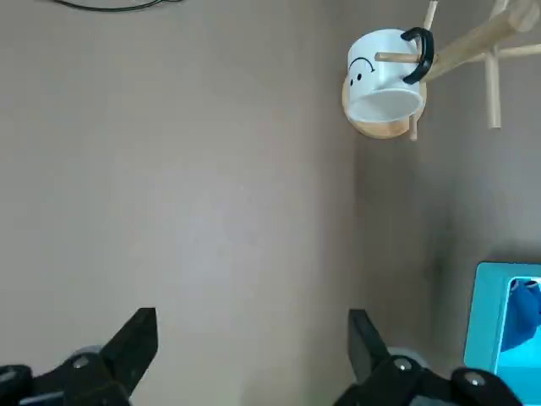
sideways offset the small white mug at 385,76 vs gripper
Report lengths in cm.
Answer:
right: 14.1
In this picture, how far from the camera is the small white mug at 385,76 (cm)? Number only.
Answer:
39.3
Looking through the gripper camera, what's the vertical distance between the gripper's aim line and the small white mug at 385,76 (cm)?
Answer:
up: 17.7
